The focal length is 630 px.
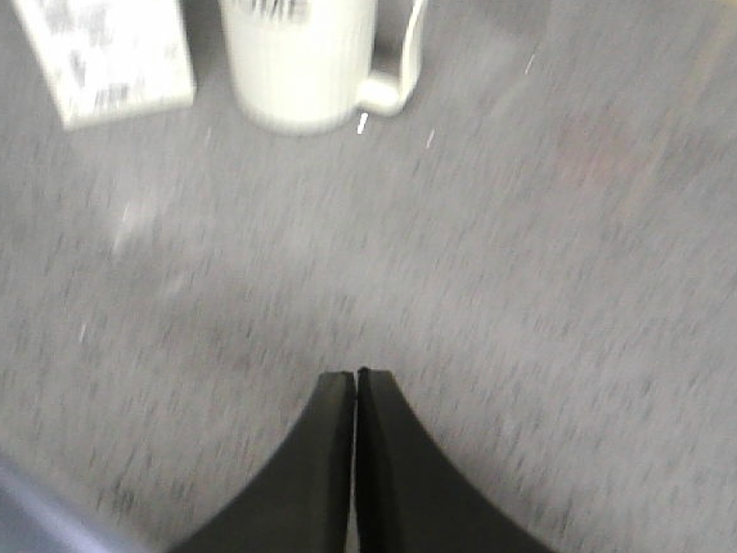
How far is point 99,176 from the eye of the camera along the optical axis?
1.031 ft

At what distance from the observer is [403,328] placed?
0.903ft

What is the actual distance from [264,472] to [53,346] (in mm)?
215

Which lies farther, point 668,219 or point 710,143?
point 710,143

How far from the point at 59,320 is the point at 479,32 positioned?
30.8 centimetres

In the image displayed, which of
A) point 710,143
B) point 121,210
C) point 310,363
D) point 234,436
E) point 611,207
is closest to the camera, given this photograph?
point 234,436

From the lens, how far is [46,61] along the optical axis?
11.98 inches

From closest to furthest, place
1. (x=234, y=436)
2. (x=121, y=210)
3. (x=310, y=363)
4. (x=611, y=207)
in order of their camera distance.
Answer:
(x=234, y=436)
(x=310, y=363)
(x=121, y=210)
(x=611, y=207)

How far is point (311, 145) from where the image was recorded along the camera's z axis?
0.34 m

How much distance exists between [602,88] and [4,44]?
0.35 metres

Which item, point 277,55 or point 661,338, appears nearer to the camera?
point 661,338

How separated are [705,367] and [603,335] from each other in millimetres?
42

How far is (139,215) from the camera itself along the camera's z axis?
302 millimetres

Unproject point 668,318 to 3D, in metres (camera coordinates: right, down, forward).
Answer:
(0.133, 0.018, 0.288)

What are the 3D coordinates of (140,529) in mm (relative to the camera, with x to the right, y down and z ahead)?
(-79, 88, 222)

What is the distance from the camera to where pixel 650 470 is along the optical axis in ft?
0.80

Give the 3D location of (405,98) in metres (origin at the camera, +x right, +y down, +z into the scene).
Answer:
(0.021, -0.098, 0.348)

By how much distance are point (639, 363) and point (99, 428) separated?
0.22m

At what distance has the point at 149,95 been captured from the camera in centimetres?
33.9

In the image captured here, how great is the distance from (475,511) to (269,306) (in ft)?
0.70

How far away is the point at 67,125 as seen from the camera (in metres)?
0.33

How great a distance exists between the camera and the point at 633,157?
0.35 m
